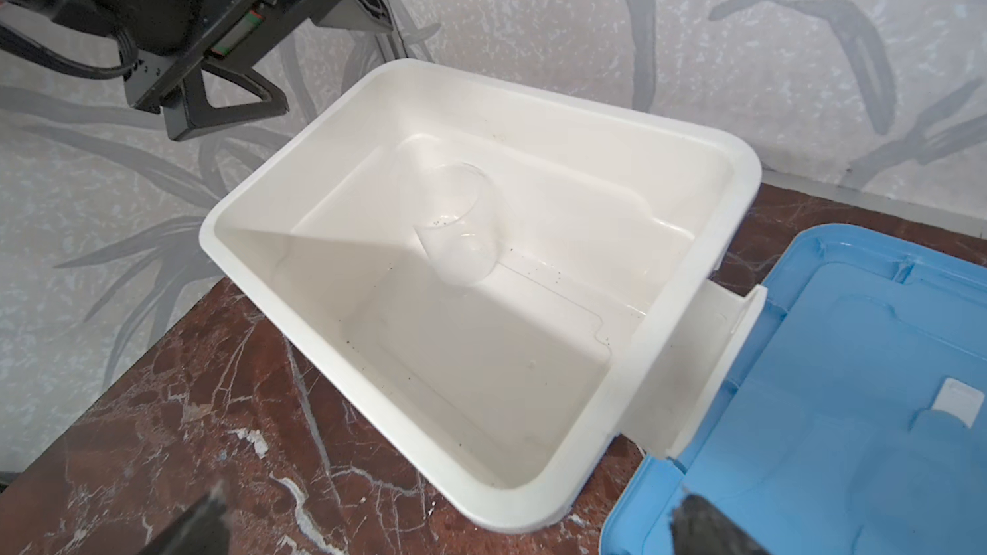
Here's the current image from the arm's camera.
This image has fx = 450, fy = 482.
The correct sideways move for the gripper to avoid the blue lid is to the left.
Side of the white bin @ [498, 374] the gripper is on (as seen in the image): left
